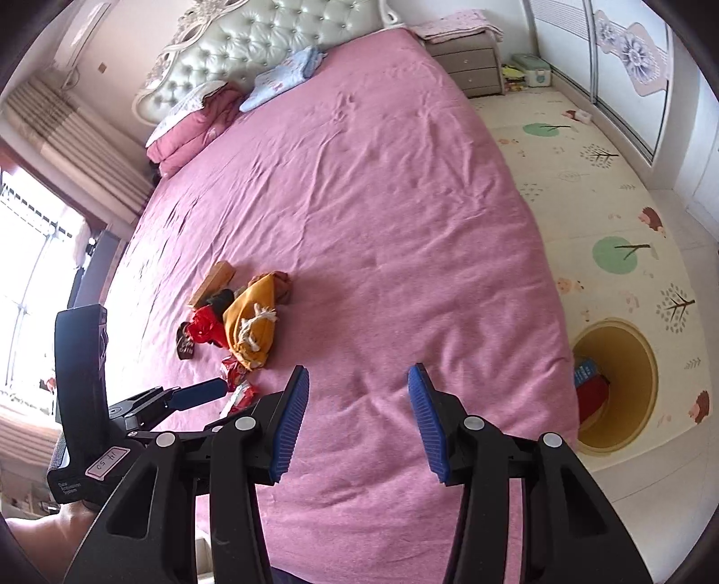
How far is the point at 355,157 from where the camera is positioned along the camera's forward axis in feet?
1.71

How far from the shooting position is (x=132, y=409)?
148 mm

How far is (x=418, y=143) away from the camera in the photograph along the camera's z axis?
0.46m

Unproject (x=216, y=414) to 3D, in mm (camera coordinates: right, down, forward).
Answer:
(-252, 201, 418)

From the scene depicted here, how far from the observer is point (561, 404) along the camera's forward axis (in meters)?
0.22

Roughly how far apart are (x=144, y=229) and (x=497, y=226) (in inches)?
67.81

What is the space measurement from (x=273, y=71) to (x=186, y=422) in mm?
1825

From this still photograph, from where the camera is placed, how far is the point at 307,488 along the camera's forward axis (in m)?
0.29

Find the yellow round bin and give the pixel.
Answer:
(629, 387)

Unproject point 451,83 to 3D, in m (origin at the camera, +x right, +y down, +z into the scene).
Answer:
(0.252, -0.587, 0.537)

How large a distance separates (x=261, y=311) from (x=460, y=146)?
0.45 metres

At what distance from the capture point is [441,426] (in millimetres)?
81

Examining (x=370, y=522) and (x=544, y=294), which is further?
(x=544, y=294)

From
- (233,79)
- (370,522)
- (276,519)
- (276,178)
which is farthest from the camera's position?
(233,79)

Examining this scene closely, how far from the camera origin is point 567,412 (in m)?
0.22

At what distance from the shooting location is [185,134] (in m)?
1.16

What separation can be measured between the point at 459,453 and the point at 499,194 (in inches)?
15.93
